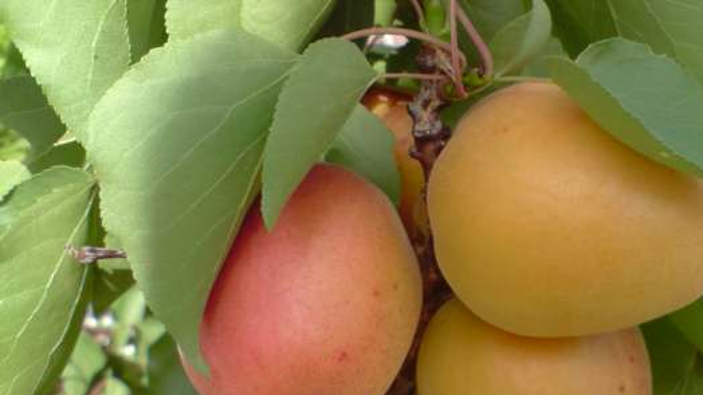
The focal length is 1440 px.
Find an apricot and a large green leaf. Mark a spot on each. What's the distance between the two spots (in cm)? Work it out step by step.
Apricot: pixel (568, 222), depth: about 23.8 cm
Large green leaf: pixel (184, 163), depth: about 23.9 cm
Offset in the image plane: about 6.4 cm
Depth offset = 23.9 - 23.8 = 0.1 cm
Total distance = sqrt(offset in the image plane^2 + depth offset^2) = sqrt(6.4^2 + 0.1^2) = 6.4 cm
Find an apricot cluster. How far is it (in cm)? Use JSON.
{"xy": [479, 354], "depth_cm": 26.8}
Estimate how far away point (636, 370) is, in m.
0.275
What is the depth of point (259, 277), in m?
0.251
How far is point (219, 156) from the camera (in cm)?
24.2
